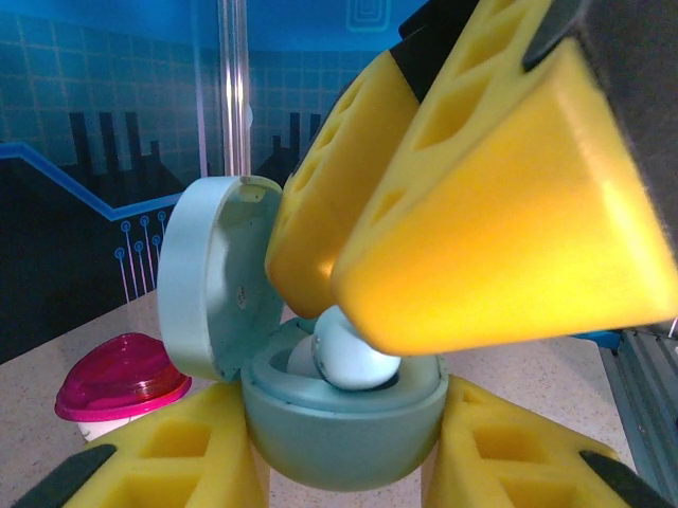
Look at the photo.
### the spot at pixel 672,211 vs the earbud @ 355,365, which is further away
The earbud @ 355,365.

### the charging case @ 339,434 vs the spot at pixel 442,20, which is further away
The spot at pixel 442,20.

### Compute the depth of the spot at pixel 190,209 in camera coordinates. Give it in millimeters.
66 millimeters.

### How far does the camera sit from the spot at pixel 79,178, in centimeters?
56 centimeters.

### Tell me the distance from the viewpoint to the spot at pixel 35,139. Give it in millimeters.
504 millimeters.

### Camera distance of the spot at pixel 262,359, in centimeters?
7 centimeters.

